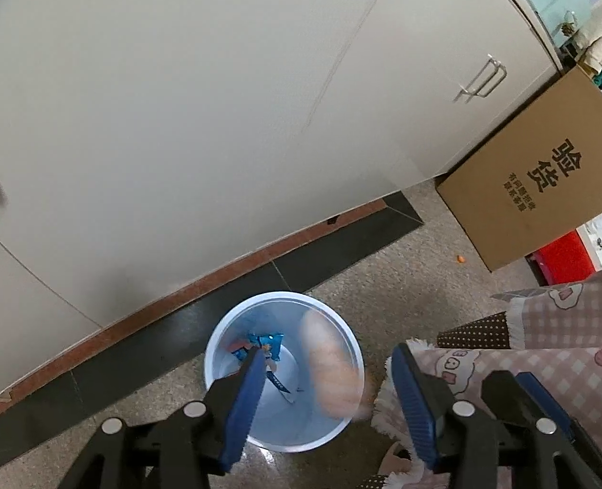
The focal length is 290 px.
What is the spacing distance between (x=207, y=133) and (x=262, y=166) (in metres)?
0.13

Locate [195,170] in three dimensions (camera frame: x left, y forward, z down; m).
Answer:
(0.121, 0.313, -0.085)

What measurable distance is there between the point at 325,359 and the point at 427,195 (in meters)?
0.87

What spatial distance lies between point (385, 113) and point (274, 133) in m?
0.20

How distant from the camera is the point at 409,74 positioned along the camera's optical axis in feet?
1.13

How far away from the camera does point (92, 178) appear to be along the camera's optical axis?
0.22m

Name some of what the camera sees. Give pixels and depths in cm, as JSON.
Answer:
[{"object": "cardboard box", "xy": [549, 174], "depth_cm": 71.7}]

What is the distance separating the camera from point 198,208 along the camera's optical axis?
38.6 cm

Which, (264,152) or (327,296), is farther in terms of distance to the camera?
(327,296)

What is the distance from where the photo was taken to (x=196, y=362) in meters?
0.59

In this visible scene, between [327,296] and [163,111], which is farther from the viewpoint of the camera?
[327,296]

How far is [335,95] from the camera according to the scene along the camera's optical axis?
324 mm

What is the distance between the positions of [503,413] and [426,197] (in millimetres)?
1140

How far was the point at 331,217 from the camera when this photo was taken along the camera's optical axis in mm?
864

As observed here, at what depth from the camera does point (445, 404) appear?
71 mm

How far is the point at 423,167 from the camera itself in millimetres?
841

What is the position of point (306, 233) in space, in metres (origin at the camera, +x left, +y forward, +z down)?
(-0.015, 0.832, -0.032)

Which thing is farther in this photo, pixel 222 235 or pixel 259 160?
pixel 222 235
